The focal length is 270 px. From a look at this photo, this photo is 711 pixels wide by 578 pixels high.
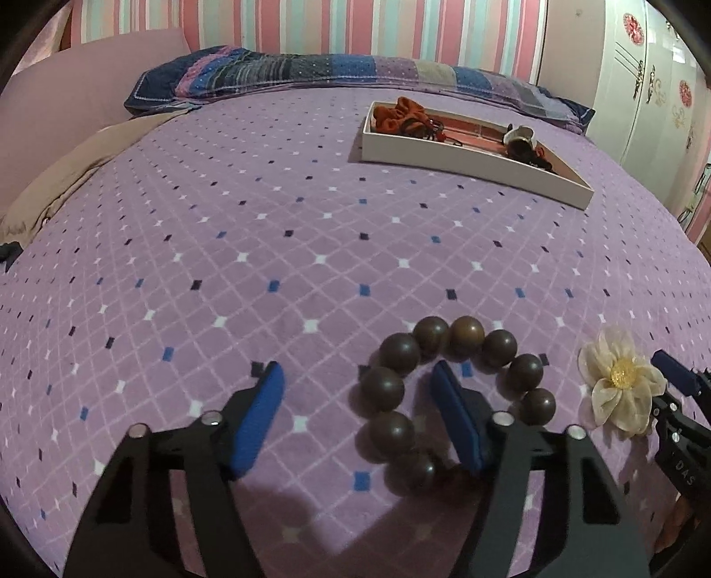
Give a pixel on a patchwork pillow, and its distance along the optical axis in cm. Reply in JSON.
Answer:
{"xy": [267, 71], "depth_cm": 75.7}

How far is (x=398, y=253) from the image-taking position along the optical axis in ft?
0.59

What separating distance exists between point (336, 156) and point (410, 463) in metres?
0.32

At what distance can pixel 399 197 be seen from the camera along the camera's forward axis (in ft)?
0.77

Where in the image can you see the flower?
(622, 378)

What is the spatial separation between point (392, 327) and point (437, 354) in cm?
2.8

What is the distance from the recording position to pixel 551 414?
95 mm

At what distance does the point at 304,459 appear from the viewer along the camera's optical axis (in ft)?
0.31

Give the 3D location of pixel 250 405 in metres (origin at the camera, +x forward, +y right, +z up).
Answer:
(0.079, -0.034, -0.037)

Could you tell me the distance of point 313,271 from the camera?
6.49 inches

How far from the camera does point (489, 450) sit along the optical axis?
0.201 ft

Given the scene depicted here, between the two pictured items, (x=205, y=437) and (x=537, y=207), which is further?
(x=537, y=207)

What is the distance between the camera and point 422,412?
11.2 cm

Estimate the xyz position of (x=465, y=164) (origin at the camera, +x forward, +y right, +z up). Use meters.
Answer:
(0.274, 0.126, 0.147)

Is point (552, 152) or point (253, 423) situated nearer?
point (253, 423)

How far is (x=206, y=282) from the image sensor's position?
0.506 ft

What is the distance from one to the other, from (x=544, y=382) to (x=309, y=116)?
1.867 ft

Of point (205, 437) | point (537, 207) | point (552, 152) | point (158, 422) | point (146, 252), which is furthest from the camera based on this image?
point (552, 152)

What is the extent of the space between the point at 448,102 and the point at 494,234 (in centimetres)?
76.1

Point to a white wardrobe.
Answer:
[645,89]
